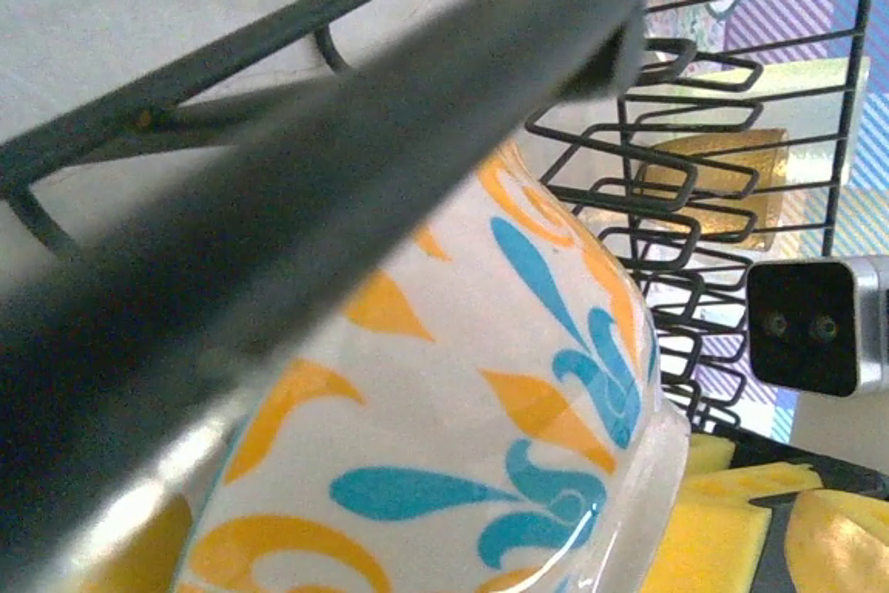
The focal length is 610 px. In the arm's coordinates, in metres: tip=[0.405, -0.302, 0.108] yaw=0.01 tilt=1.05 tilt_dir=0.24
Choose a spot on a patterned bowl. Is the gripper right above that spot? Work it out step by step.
Patterned bowl: pixel (516, 490)
Where the gripper would land: (162, 407)
Error right in the picture ≈ -0.014 m (measured parallel to the ground, though from here the point appears right of the landing spot)
Error up in the picture ≈ 0.017 m (measured parallel to the ground, though from here the point appears below the landing spot)
Picture right, in the arm's axes = (cos(yaw), sin(yaw)) = (cos(0.01), sin(0.01)) = (1.000, 0.010)
Picture up, in the arm's axes = (-sin(yaw), cos(yaw)) = (-0.010, 1.000)
Move = error right * picture right + error up * picture up = -0.014 * (1.000, 0.010) + 0.017 * (-0.010, 1.000) = (-0.014, 0.017) m
Target = tip + move = (0.405, -0.302) + (-0.014, 0.017) = (0.391, -0.285) m
Length of the move = sqrt((-0.014)^2 + 0.017^2) = 0.022 m
Lined up (within 0.02 m)? 0.022 >= 0.02, so no
